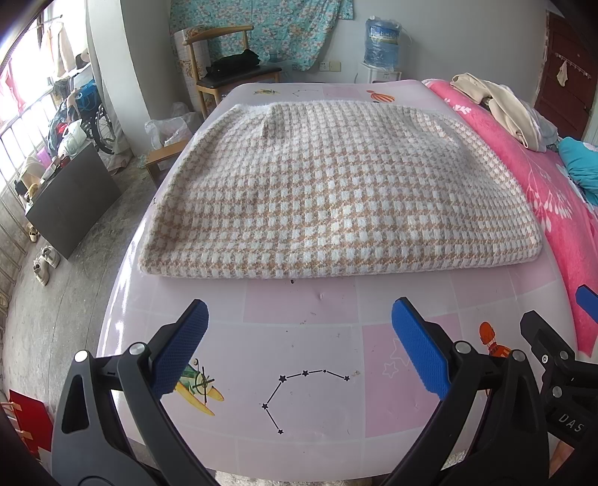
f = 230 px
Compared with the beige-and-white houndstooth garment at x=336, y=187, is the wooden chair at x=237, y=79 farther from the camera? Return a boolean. True
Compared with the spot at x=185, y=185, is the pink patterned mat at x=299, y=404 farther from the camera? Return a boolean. False
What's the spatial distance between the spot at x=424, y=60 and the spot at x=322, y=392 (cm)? 227.1 cm.
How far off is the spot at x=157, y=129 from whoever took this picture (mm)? 1126 mm.
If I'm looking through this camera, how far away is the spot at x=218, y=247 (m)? 0.202 m.
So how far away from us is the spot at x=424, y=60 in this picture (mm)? 1311 mm.
